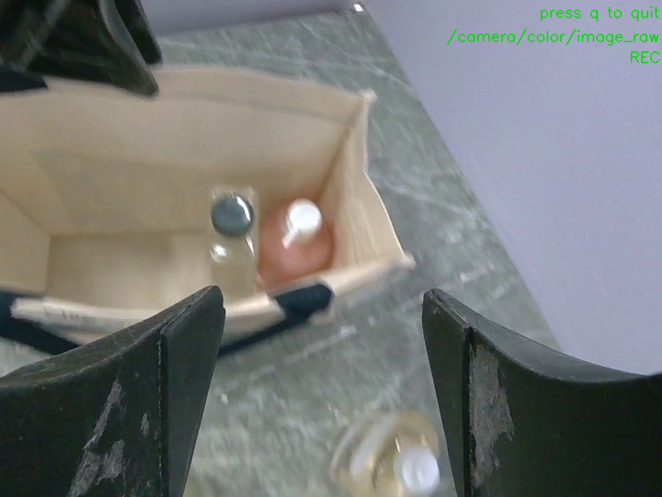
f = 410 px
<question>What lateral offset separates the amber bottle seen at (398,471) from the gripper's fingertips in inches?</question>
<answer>Close to 1.9 in right.</answer>
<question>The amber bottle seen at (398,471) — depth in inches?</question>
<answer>The depth is 12.3 in.</answer>
